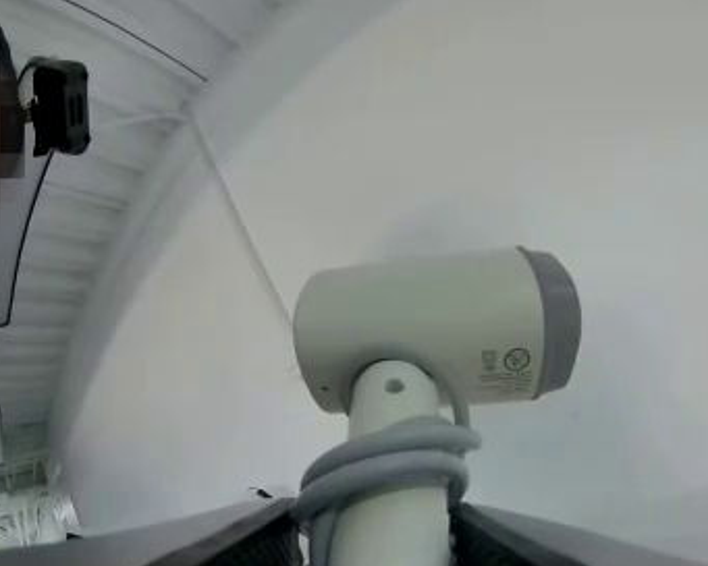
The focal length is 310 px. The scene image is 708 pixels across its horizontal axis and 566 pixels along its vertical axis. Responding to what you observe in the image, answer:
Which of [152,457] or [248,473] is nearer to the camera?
[248,473]

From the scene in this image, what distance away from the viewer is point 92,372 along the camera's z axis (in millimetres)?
1476

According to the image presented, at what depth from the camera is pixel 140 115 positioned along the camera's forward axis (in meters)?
1.189

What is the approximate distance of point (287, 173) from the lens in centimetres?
86.7

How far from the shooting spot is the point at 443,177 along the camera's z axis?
2.118ft

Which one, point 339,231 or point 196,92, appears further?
point 196,92

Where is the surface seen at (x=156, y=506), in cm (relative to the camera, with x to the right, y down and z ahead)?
(-89.5, 92.3, 103.3)

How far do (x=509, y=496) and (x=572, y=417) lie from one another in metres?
0.194

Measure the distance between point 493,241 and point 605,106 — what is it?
0.379 meters

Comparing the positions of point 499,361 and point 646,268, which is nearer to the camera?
point 499,361

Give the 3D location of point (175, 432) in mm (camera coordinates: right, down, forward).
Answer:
(-664, 513, 981)

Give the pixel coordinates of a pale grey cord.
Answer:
(378,471)

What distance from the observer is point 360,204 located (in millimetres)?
733

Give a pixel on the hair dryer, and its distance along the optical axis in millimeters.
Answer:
(437, 326), 116 millimeters

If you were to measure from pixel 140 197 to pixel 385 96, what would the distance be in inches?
47.89

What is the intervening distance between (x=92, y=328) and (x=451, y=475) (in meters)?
2.087

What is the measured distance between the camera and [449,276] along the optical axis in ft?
0.403

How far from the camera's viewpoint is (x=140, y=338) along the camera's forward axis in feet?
3.845

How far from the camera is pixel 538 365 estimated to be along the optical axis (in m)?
0.109
